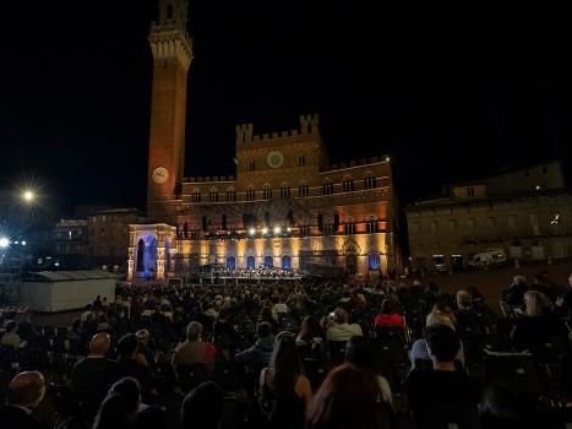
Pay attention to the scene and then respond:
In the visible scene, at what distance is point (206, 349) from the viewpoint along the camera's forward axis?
5655 millimetres

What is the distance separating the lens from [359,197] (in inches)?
1507

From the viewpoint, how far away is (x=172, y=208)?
43182 mm

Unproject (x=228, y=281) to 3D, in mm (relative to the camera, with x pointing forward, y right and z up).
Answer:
(32542, -5450, -6260)

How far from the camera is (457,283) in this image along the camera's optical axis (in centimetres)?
2303

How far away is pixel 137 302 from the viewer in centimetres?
1379

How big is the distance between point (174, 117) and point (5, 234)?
30224mm

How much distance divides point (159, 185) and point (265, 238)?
50.7 ft

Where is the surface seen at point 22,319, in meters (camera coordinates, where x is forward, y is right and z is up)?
(16.26, -12.76, -5.07)

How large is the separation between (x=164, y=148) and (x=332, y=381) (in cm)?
4529

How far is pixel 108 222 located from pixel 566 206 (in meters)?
57.3

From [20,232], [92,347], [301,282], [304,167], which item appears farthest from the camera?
[20,232]

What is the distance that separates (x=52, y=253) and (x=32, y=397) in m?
65.5

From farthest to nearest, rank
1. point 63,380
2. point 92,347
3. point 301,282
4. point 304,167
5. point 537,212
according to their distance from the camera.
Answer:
point 304,167 → point 537,212 → point 301,282 → point 63,380 → point 92,347

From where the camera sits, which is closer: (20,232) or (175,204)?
(175,204)

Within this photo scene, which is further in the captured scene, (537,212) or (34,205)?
(34,205)

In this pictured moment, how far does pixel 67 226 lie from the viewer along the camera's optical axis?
59.0 meters

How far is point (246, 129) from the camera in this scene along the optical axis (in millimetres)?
43858

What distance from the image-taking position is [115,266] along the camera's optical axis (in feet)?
153

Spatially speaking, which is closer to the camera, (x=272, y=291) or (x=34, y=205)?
(x=272, y=291)

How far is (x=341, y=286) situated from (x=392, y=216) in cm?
2051

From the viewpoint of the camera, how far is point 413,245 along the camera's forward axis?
36927mm

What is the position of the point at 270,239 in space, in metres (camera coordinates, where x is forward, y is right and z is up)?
(40.11, -1.89, -2.88)
